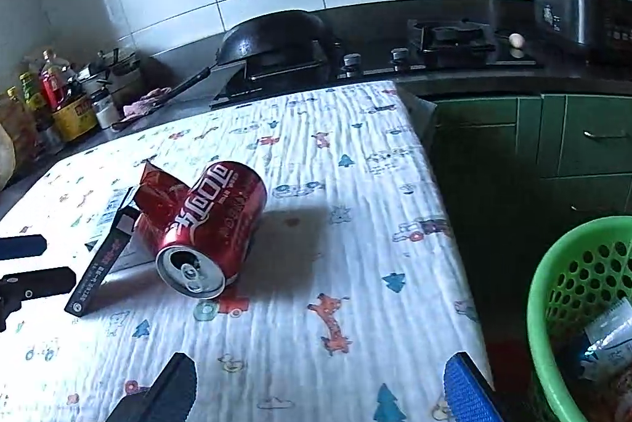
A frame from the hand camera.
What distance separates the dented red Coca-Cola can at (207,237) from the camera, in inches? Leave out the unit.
9.9
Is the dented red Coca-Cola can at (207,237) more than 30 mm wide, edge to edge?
yes
